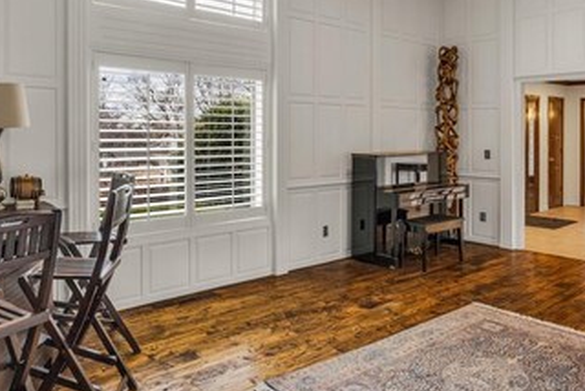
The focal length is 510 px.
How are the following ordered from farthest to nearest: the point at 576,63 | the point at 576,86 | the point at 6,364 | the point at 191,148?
the point at 576,86 > the point at 576,63 > the point at 191,148 > the point at 6,364

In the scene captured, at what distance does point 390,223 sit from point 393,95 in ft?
5.15

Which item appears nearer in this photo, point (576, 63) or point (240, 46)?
point (240, 46)

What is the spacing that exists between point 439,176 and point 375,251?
1543 mm

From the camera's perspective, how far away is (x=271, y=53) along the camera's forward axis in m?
4.67

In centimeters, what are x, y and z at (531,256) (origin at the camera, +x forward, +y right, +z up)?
(602, 258, -63)

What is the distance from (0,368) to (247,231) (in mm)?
2594

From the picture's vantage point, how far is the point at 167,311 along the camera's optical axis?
3.87 m

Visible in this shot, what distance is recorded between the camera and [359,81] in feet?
18.4

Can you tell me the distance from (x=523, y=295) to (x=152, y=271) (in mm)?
3085

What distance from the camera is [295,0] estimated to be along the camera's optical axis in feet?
16.0

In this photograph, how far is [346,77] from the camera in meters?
5.47

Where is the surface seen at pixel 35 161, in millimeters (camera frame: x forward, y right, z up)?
(3304, -1764, 234)

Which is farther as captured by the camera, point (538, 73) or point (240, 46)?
point (538, 73)

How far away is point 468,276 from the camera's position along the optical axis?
5115 millimetres

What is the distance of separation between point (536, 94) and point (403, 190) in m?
5.07

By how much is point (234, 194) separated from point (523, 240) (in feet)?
12.6

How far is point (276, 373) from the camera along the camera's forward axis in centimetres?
300

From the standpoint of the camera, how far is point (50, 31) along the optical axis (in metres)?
3.28

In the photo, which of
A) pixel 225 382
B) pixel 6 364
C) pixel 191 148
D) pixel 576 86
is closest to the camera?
pixel 6 364

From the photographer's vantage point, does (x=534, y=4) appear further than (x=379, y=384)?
Yes

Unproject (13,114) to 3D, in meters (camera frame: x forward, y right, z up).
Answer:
(2.76, -1.62, 0.47)

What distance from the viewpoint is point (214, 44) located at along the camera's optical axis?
13.8 ft
